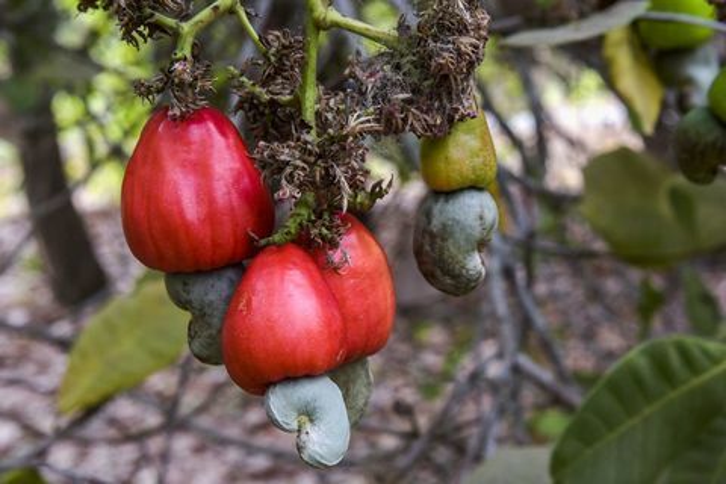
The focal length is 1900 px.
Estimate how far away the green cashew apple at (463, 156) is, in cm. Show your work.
Edges: (482, 111), (482, 188)
Actual size: about 2.9 cm
Size in pixels = 188 - 111 = 77 px
Depth = focal length * actual size / size in pixels = 1900 * 2.9 / 77 = 71.6 cm
